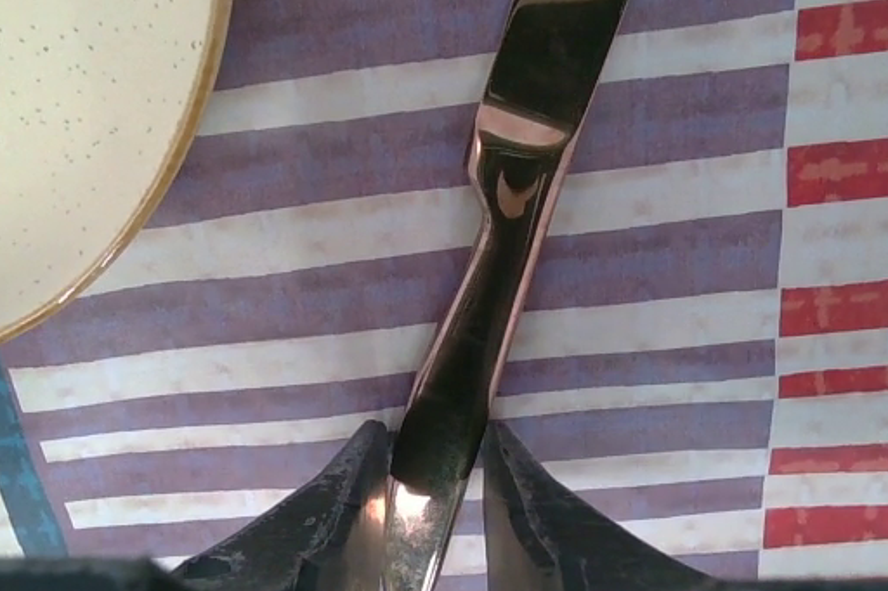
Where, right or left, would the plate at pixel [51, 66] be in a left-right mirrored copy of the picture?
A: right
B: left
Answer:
A
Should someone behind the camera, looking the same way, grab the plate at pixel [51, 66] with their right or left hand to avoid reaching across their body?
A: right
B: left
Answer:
B
